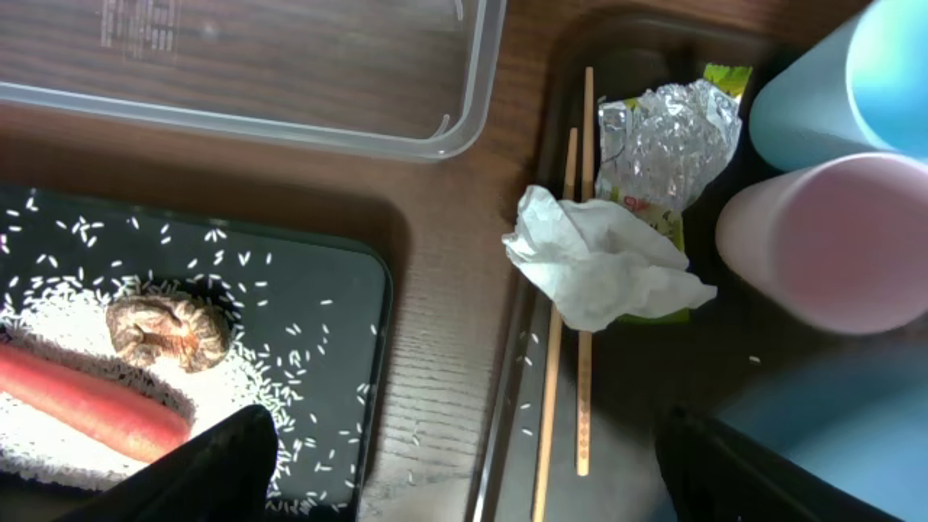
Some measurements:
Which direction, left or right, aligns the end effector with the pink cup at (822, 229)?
right
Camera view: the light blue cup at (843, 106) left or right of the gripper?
right
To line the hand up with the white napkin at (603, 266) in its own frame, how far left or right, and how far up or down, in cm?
right: 7.1 centimeters, then down: 3.8 centimeters
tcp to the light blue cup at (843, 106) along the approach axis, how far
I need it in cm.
approximately 13.3 centimeters
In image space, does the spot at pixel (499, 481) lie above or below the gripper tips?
below
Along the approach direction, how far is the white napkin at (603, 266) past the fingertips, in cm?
approximately 14.9 centimeters
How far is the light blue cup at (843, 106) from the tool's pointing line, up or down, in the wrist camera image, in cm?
up: 4.5 centimeters
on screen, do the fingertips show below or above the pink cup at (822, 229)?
below
